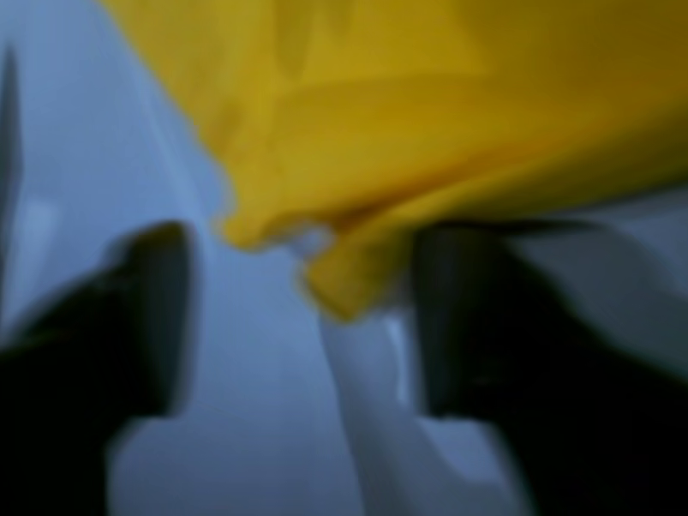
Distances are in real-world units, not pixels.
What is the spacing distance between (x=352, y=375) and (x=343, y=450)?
0.092ft

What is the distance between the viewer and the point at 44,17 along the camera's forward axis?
0.218 metres

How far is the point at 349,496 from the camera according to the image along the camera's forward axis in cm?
14.4

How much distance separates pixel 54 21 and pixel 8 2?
66 mm

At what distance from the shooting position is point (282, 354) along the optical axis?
15.1cm

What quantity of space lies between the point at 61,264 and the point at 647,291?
1.031ft

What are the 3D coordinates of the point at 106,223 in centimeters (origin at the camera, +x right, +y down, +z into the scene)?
(-11.7, -1.7, 22.3)

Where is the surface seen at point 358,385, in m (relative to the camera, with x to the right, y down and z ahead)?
(0.004, 0.035, 0.129)

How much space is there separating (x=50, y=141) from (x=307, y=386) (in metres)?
0.213

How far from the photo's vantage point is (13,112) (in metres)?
0.283

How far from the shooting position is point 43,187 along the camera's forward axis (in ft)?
0.915

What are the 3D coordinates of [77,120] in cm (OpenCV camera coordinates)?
(-13.0, -6.7, 22.0)

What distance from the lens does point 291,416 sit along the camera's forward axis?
0.155 m

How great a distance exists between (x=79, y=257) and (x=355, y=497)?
0.213 m

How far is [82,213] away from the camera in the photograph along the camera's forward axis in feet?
0.801

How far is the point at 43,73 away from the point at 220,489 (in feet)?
0.753

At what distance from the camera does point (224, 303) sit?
166 millimetres

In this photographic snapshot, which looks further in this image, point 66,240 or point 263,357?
point 66,240

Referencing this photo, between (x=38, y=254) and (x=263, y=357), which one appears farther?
(x=38, y=254)

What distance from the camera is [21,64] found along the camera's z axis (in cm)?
25.4
